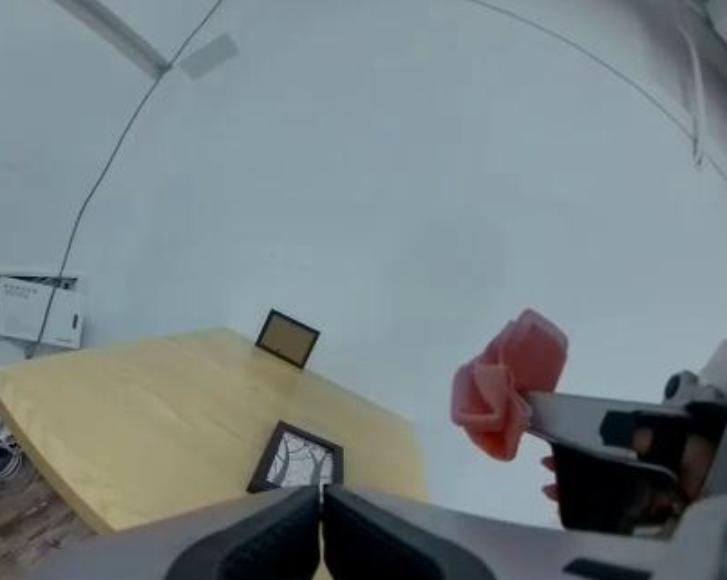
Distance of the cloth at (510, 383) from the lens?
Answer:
16 centimeters.
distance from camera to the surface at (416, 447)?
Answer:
54 centimeters.
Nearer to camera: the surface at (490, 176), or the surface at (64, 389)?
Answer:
The surface at (64, 389).
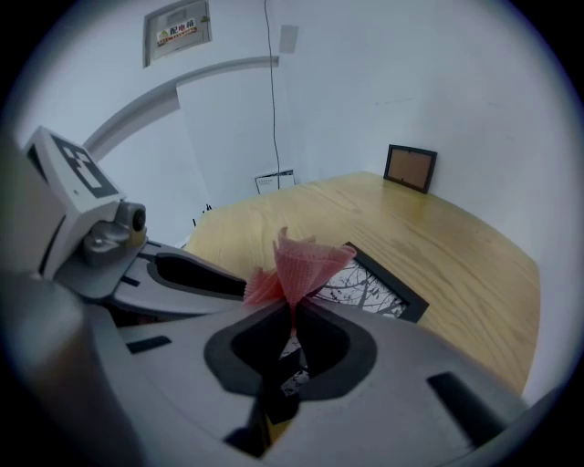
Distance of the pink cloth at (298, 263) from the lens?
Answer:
10 centimeters.
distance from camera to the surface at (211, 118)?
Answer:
63 centimeters.
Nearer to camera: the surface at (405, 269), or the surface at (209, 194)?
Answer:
The surface at (405, 269).
